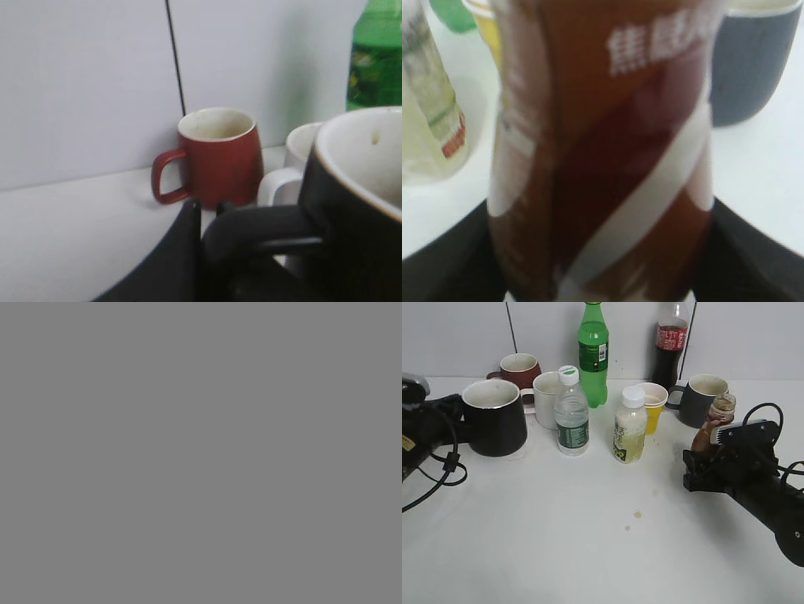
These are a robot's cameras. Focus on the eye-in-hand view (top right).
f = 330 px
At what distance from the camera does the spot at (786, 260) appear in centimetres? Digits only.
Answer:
7.2
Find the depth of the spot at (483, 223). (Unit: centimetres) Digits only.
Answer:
9.0
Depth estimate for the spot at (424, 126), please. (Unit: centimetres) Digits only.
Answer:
15.8
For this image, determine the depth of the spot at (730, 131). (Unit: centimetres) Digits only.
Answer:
21.7
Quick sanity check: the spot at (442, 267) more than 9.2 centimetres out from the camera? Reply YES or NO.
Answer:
NO
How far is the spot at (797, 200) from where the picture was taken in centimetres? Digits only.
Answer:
18.3
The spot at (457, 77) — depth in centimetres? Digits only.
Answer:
25.4
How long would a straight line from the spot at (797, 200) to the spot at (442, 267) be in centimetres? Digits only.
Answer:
17.9
